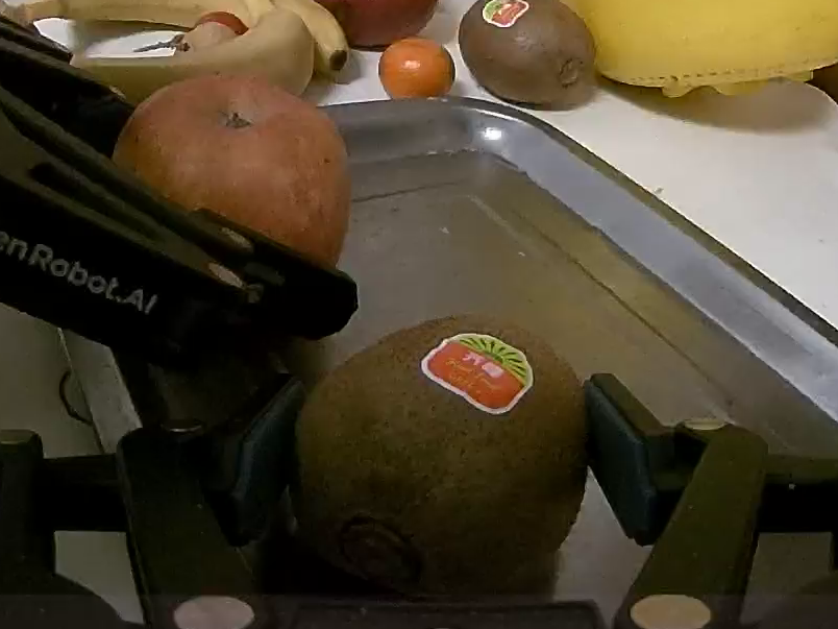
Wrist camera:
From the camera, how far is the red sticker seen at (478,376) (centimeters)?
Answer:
12.6 centimeters
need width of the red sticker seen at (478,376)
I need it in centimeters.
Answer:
1.7 centimeters
